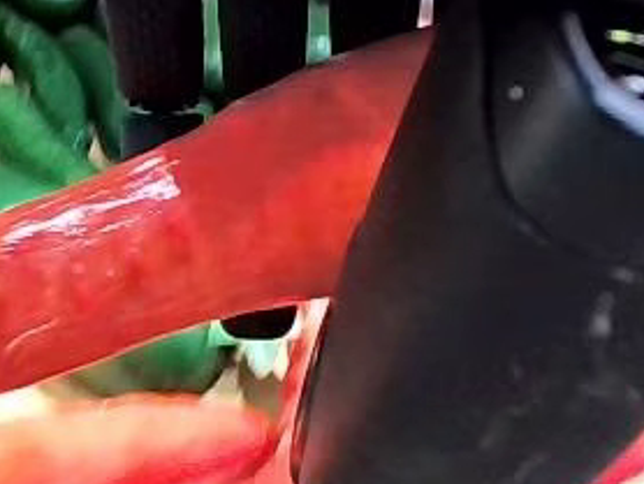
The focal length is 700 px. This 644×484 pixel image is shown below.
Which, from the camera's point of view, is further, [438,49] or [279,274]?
[279,274]

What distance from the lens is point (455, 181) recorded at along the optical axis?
0.055 metres

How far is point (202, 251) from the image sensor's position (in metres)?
0.097

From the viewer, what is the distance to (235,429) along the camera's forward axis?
18.1 centimetres

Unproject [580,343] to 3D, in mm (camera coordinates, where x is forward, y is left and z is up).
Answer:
(58, -21, -8)

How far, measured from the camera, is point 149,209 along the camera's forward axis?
99 millimetres

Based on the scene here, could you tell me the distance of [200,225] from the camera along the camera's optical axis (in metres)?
0.096

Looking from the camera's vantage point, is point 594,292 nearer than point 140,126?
Yes

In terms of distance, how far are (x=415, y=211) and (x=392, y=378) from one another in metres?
0.018

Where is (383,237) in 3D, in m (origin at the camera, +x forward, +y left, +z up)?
(0.065, -0.006, 0.001)

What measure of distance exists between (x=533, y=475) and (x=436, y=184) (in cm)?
3.3

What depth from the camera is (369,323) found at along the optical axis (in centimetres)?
6.9

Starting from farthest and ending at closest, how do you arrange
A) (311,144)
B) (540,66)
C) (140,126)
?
1. (140,126)
2. (311,144)
3. (540,66)

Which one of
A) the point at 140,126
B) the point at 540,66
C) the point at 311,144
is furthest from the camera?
the point at 140,126

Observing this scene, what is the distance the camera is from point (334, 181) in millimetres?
93

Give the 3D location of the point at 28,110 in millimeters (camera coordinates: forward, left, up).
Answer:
(337, 142, 64)

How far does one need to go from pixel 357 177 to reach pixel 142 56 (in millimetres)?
62

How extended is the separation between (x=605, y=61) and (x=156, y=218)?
67 millimetres

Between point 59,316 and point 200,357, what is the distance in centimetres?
11.2

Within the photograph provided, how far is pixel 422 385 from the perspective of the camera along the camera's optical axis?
0.221 feet

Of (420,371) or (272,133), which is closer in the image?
(420,371)

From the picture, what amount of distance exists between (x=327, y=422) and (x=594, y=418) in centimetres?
2.9

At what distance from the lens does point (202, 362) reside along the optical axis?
21.3 cm
